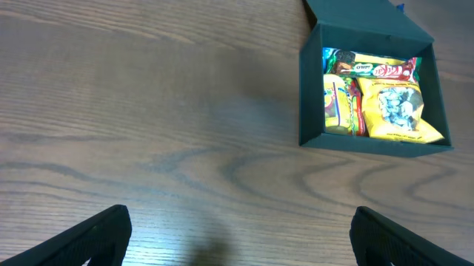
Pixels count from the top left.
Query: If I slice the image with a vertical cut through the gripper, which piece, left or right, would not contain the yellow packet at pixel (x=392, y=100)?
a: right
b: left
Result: b
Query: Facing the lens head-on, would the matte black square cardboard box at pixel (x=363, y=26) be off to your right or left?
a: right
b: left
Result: b
